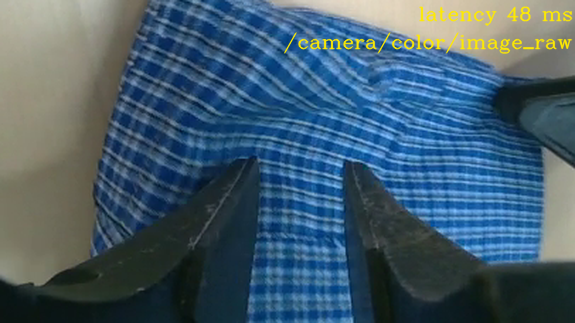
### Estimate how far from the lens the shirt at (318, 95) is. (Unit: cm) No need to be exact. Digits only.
16

